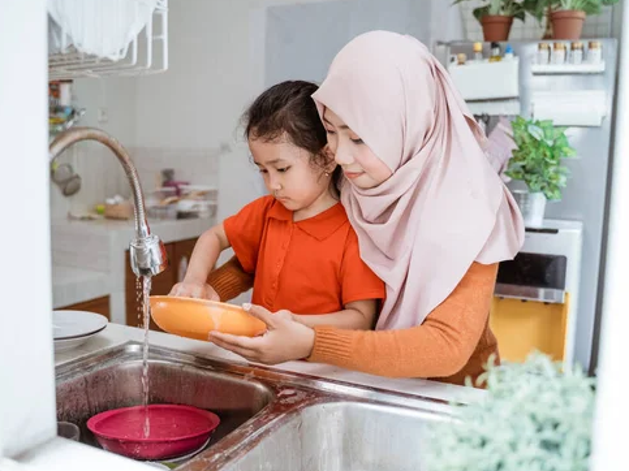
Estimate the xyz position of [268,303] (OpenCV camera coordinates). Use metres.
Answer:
(-0.10, 0.15, 1.44)

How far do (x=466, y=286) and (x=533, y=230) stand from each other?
1.53 meters

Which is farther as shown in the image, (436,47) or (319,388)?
(436,47)

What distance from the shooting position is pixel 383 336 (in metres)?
1.06

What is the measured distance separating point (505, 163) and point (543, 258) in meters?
0.39

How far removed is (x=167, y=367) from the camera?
1188 mm

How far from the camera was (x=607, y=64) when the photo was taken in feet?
8.66

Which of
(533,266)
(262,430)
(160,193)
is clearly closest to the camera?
(262,430)

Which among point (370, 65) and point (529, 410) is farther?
point (370, 65)

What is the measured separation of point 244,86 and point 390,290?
97.4 inches

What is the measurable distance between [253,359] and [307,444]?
0.18 metres

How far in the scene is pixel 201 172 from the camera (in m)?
3.64

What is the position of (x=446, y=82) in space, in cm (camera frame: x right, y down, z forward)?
(24, -28, 123)

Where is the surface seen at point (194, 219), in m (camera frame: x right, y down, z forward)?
(-0.63, -0.09, 3.43)

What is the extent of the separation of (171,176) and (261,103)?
7.98 ft

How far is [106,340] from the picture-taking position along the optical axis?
4.18ft

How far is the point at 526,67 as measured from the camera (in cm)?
273

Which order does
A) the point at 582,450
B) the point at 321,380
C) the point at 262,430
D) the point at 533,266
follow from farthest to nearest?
the point at 533,266 → the point at 321,380 → the point at 262,430 → the point at 582,450

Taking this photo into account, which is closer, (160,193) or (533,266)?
(533,266)

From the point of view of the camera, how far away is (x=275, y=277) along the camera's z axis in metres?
1.42

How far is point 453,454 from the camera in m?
0.45

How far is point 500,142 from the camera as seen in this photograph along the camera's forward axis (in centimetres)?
258

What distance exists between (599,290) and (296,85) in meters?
1.96
